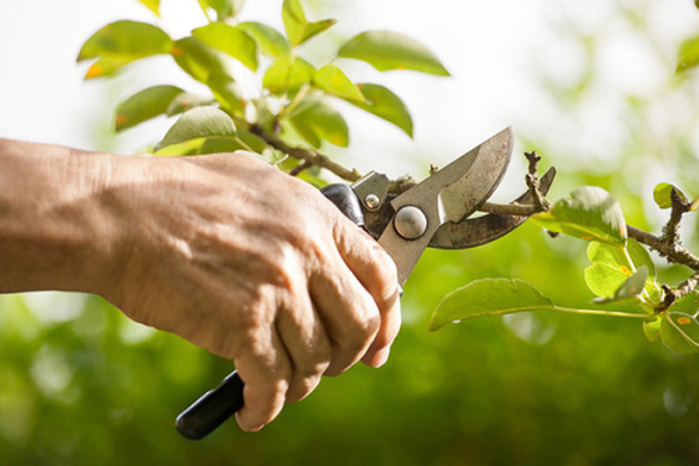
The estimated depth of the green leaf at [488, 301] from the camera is 46.8 centimetres.
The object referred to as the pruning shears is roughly 19.8 centimetres long.
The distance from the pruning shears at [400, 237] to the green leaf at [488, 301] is 5.7 centimetres.
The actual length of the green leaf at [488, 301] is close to 4.9 centimetres.
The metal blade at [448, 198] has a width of 2.5 centimetres.
